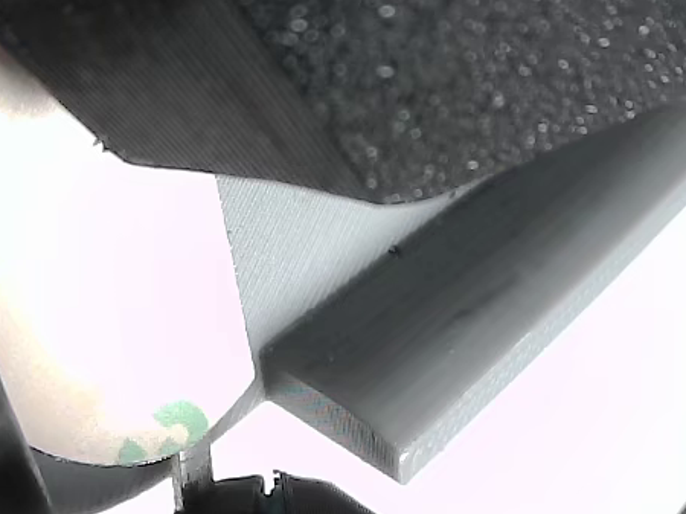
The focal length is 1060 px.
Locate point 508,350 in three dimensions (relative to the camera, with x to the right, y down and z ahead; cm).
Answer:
(2.0, 1.1, 12.4)

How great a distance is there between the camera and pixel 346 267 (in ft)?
0.42

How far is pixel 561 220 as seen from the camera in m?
0.14

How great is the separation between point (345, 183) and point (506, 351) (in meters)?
0.06

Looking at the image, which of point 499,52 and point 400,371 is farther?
point 400,371

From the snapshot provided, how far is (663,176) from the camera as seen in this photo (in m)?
0.15

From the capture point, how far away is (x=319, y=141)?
0.207 ft

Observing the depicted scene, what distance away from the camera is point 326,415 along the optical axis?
119mm

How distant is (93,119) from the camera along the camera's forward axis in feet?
0.23

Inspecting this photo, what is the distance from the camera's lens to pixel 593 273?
135 mm

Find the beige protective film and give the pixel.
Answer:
[60,284]

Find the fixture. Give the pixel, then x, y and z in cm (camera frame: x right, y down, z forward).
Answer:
(471,346), at (1.5, 1.0, 12.2)

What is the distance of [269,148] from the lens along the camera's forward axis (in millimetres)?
66

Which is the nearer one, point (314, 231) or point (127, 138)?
point (127, 138)

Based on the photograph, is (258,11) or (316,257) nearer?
(258,11)

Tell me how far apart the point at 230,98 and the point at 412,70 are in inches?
0.42

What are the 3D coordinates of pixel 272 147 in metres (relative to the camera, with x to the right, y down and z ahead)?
(-0.004, -0.007, 0.065)

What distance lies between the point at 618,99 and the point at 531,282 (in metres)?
0.07

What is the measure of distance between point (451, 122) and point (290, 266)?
5.7cm
